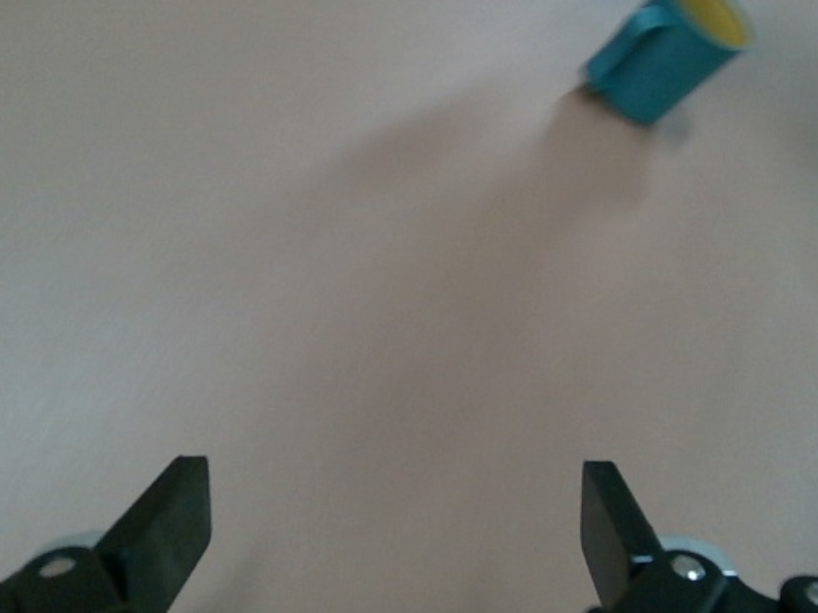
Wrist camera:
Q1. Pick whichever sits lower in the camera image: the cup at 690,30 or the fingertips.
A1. the fingertips

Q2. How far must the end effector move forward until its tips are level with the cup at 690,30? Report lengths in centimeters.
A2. 29.6

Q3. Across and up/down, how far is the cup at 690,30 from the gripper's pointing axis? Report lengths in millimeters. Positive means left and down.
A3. (-188, -181)

